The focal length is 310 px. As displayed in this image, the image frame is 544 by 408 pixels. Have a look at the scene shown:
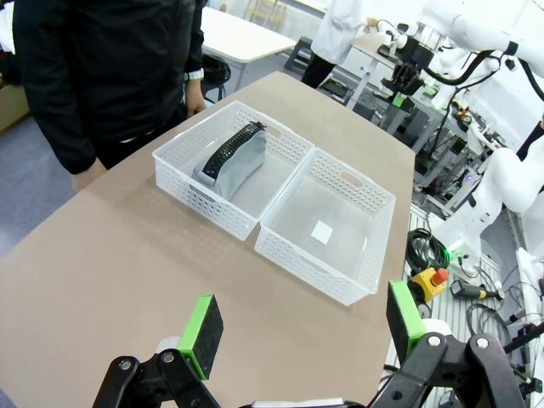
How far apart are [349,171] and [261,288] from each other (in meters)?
0.335

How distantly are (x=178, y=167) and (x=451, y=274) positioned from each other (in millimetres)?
857

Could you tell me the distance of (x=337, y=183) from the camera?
688mm

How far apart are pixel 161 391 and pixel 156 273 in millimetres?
361

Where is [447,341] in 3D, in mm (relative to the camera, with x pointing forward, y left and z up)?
(86, -59, -45)

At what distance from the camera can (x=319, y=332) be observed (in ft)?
1.504

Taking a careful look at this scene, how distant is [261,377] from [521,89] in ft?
12.374

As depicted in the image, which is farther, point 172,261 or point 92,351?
point 172,261

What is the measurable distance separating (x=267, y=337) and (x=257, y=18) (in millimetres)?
4403

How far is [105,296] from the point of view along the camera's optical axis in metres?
0.376

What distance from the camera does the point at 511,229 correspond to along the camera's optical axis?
3.213 meters

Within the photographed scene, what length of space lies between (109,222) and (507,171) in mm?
948

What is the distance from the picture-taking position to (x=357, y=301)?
52.4 centimetres

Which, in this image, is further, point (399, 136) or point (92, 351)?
point (399, 136)

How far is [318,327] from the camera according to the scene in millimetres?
465

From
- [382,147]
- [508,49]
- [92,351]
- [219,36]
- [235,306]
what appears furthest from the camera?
[219,36]

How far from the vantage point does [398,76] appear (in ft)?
2.275

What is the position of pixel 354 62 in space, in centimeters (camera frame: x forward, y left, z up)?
(336.0, -99.4, 177.5)

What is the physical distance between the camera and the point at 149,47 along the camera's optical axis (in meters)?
0.506

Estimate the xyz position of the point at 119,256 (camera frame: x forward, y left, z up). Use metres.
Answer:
(0.423, 0.232, -0.071)

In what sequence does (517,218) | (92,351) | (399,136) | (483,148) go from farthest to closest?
(517,218) > (399,136) > (483,148) > (92,351)

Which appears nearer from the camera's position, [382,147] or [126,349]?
[126,349]

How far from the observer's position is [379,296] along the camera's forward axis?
21.60 inches
